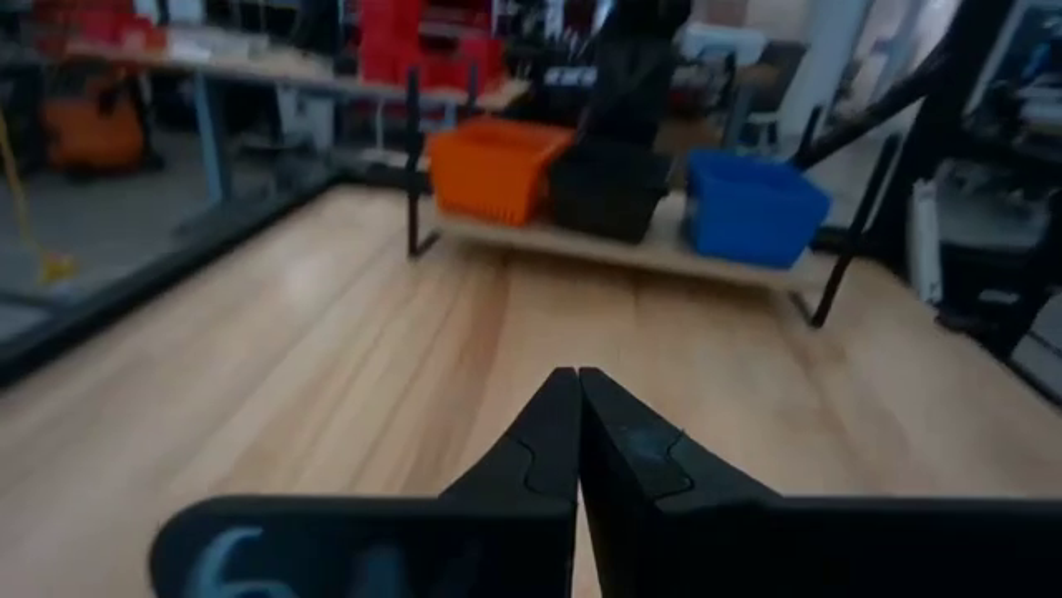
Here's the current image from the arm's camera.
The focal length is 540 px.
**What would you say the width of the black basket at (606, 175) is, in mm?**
102mm

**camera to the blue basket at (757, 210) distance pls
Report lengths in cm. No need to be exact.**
48cm

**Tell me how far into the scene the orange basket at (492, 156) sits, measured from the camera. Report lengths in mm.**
490mm

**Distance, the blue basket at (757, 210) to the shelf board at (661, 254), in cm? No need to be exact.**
9cm

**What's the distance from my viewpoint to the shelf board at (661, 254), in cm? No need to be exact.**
52cm

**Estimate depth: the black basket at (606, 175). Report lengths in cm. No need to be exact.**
51cm

